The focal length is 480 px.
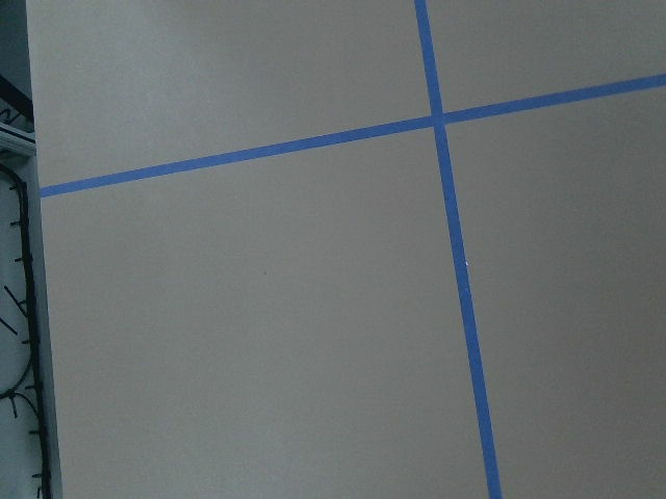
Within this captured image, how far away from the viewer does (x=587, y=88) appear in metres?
0.404

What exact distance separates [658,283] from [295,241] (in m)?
0.302

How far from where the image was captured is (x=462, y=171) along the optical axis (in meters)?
0.418

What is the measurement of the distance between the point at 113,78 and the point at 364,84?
251 mm

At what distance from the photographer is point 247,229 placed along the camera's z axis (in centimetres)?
44.7

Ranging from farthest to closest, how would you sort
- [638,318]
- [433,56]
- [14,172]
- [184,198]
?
[14,172]
[184,198]
[433,56]
[638,318]

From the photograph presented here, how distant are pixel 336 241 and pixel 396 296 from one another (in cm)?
7.2

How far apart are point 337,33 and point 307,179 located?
13.7 cm

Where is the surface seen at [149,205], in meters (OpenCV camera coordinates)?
(-0.177, -0.045, 0.465)

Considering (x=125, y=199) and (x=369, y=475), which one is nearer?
(x=369, y=475)

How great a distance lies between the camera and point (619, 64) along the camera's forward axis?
40.1 cm

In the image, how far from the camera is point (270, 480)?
1.410 feet

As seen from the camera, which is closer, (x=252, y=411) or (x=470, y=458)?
(x=470, y=458)

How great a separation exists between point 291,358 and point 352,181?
0.168 m

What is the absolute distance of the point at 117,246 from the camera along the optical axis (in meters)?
0.467

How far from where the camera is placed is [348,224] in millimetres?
432

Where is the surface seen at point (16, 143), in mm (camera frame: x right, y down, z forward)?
(-815, -277, 1238)

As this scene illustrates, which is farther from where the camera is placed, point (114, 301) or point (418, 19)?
point (114, 301)

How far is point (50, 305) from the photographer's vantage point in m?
0.475

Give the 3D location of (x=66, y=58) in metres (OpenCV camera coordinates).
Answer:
(-0.271, -0.196, 0.489)

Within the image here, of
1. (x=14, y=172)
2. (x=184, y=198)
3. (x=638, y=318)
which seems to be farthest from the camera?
(x=14, y=172)

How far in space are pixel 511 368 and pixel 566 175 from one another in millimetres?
168

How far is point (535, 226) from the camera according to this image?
0.405m
